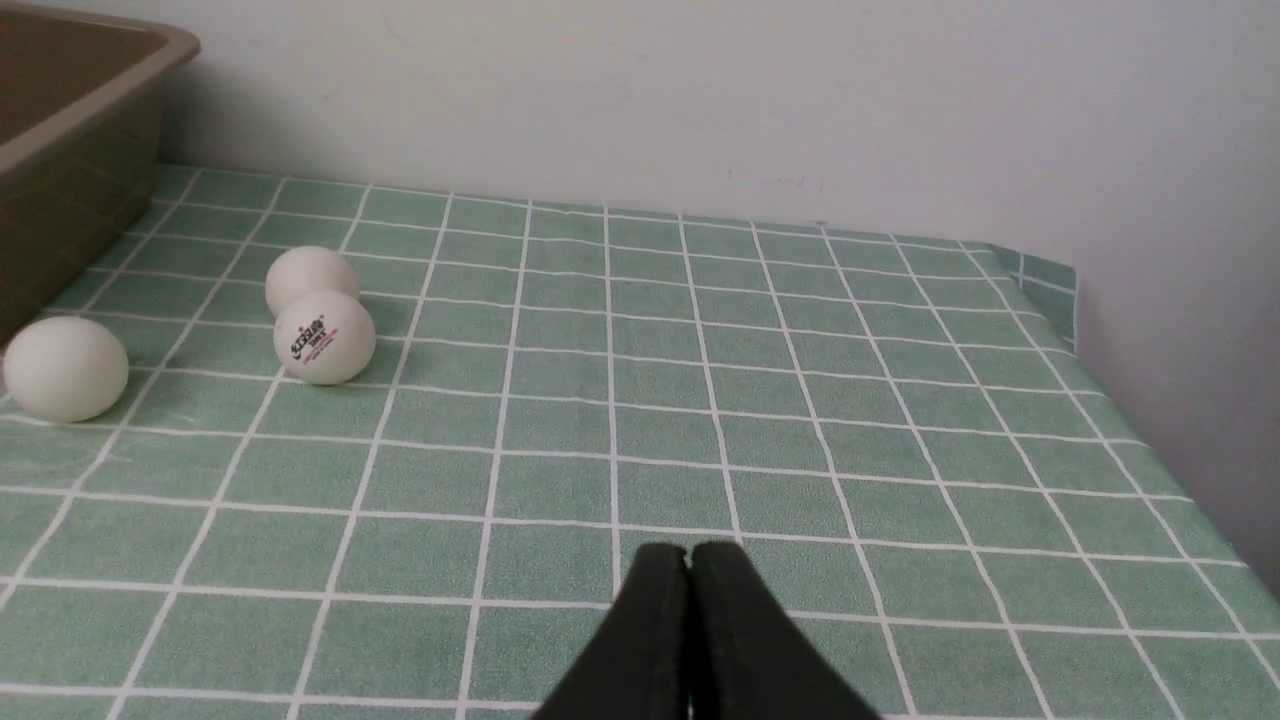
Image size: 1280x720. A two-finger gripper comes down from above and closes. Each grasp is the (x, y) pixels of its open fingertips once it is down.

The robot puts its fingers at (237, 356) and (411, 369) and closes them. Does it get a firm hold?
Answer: Yes

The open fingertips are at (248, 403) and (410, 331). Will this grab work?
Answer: Yes

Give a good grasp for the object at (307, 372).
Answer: [[236, 363], [412, 360]]

